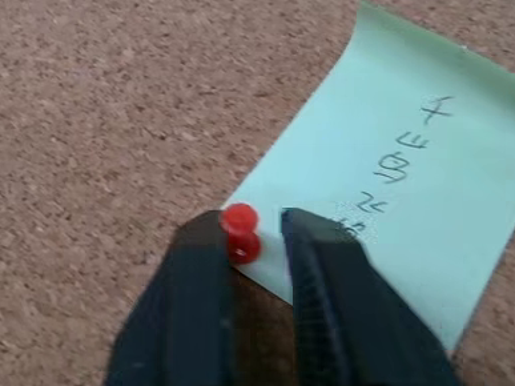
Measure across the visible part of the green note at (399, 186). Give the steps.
Physical span ≈ 5.2 cm
Edges: (287, 125), (506, 244)
Span in pixels = √((506 - 287)² + (244 - 125)²) = 249 px
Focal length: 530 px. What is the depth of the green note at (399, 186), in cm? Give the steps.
Depth = focal length · physical span / span in pixels = 530 · 5.2 / 249 = 11.1 cm
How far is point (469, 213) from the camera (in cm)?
10.8
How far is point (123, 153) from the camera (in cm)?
12.1
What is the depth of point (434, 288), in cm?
10.0
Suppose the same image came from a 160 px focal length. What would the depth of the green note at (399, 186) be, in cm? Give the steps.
Depth = focal length · physical span / span in pixels = 160 · 5.2 / 249 = 3.3 cm
